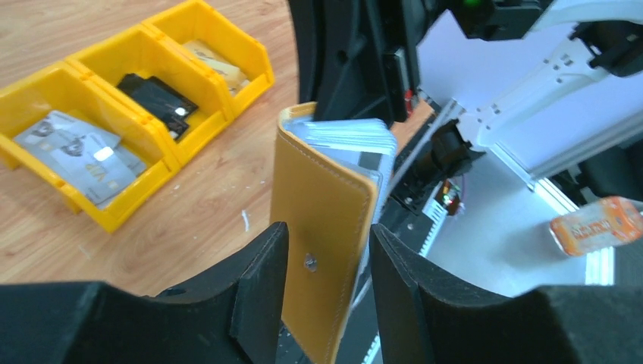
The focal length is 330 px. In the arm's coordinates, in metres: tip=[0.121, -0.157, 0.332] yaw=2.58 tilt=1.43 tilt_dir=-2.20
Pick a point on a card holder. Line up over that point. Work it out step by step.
Card holder: pixel (324, 196)
Going straight down, the gripper lands at: (325, 226)
Offset right in the picture ~ -0.002 m
Offset up in the picture ~ 0.011 m
Picture right, in the arm's axes = (cos(yaw), sin(yaw)) = (cos(2.58), sin(2.58)) = (-0.846, 0.533)
Picture up, in the arm's axes = (-sin(yaw), cos(yaw)) = (-0.533, -0.846)
Move = offset right * picture right + offset up * picture up = -0.002 * (-0.846, 0.533) + 0.011 * (-0.533, -0.846) = (-0.004, -0.010) m
Goal = tip + move = (0.121, -0.157) + (-0.004, -0.010) = (0.117, -0.167) m
Distance to move = sqrt((-0.004)**2 + (-0.010)**2) = 0.011 m
Lined up already (within 0.02 m)? 0.011 < 0.02, so yes
